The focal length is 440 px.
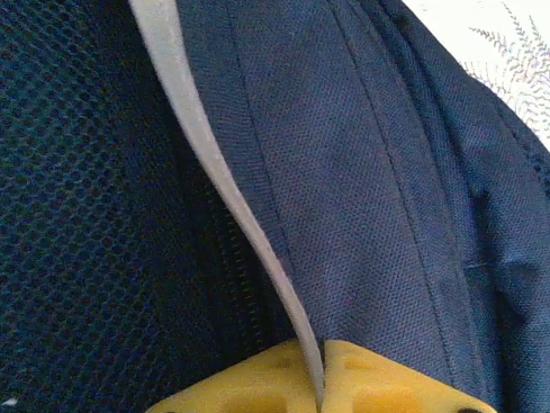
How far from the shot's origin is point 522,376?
11.9 cm

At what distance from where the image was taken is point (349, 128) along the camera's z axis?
4.00 inches

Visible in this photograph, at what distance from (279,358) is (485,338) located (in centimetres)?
7.4

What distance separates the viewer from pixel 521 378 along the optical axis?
0.12m

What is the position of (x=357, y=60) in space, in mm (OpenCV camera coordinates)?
(21, -37, 110)

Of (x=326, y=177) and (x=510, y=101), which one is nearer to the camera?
(x=326, y=177)

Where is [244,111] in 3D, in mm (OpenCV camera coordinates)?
(-6, -20, 93)

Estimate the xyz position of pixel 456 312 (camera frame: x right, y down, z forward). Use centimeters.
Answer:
(4.4, 2.6, 10.3)

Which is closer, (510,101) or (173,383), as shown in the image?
(173,383)

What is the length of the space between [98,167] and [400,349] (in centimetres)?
7.5

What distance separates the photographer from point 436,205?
11.3 cm

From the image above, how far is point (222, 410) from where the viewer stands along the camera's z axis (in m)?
0.07

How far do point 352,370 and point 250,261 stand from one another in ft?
0.10

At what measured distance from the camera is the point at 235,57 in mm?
96

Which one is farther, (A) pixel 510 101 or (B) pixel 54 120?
(A) pixel 510 101

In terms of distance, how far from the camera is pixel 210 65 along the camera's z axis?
92 mm

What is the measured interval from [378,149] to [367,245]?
24 millimetres

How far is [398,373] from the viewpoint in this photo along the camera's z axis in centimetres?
7.3

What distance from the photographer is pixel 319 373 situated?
0.236ft

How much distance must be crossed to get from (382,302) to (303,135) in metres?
0.04

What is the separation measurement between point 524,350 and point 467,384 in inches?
1.26
